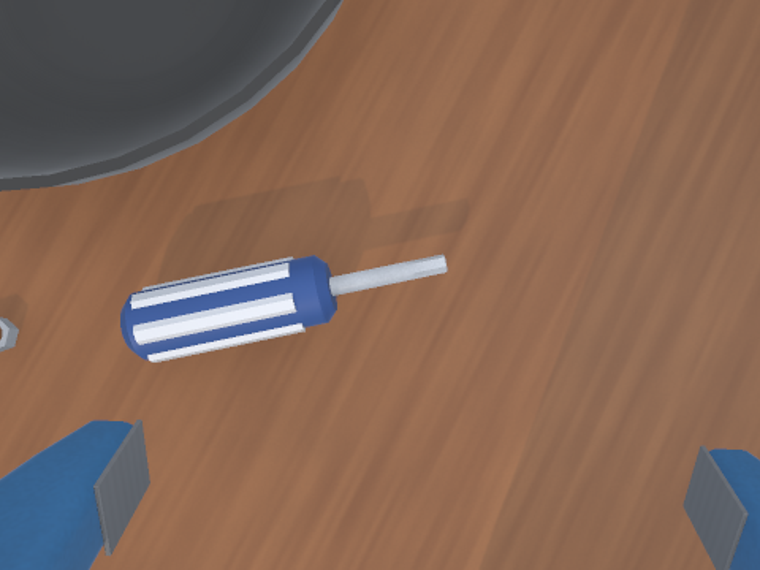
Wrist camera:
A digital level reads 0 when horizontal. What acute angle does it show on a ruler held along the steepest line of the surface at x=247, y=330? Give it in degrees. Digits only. 52
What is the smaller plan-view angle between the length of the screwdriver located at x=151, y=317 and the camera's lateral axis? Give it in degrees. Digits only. 11
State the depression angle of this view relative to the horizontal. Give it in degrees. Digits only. 80
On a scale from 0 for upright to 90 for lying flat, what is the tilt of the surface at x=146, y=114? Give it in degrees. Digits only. 53
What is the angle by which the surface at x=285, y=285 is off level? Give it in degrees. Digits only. 7
